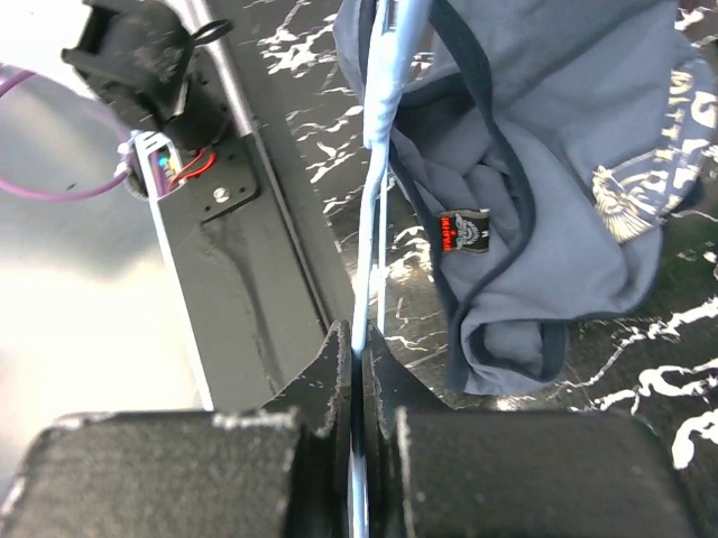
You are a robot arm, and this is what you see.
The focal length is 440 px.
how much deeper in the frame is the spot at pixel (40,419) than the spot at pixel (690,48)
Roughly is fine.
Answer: Approx. 15 centimeters.
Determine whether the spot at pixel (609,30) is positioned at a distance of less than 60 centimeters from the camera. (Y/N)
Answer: Y.
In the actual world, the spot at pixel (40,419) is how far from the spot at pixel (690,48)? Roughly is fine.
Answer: Approx. 63 centimeters.
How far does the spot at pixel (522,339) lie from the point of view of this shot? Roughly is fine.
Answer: Approx. 33 centimeters.
